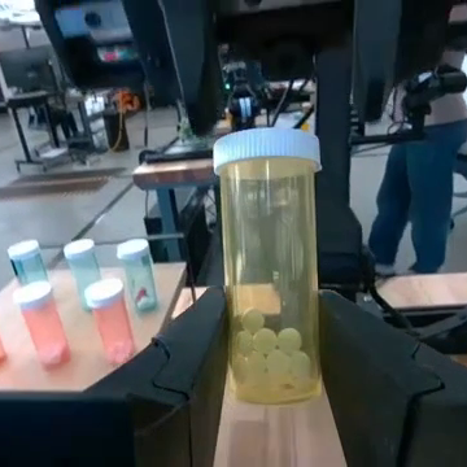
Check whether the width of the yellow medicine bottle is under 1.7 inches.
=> Yes
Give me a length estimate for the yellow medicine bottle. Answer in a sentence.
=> It comes to about 2.5 inches.
